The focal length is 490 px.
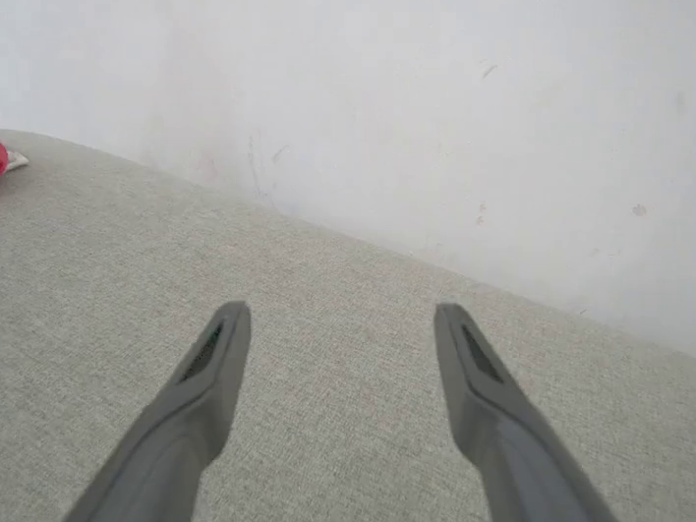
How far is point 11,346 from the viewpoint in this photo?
0.210m

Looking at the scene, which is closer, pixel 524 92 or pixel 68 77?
pixel 524 92

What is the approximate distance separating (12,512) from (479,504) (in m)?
0.159

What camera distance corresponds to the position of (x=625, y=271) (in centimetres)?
42.7

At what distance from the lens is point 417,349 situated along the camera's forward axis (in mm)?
255

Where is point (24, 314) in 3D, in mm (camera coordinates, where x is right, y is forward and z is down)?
(-156, 230, 26)

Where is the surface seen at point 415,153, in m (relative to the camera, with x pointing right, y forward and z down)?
(0.063, 0.462, -0.102)

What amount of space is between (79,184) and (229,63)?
0.216 metres

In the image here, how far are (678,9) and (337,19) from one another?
0.872 feet

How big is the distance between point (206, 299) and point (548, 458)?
21.9 centimetres

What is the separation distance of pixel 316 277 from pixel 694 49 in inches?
12.19

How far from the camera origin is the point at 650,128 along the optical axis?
0.369 metres

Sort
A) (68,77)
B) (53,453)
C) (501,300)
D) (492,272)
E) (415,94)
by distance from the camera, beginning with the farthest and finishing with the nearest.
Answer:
(68,77)
(492,272)
(415,94)
(501,300)
(53,453)

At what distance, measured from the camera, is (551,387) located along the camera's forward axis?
0.248 m

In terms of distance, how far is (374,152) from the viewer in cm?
48.1

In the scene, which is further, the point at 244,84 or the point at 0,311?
the point at 244,84

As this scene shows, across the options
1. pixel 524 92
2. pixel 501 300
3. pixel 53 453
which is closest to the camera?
pixel 53 453

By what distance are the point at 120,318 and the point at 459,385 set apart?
0.199m

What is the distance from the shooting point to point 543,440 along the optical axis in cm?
7.1

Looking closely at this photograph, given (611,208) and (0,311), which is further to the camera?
(611,208)

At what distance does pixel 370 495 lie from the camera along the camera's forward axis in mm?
176

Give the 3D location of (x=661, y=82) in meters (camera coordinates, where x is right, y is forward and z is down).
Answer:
(0.229, 0.353, -0.131)

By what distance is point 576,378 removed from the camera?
0.851ft
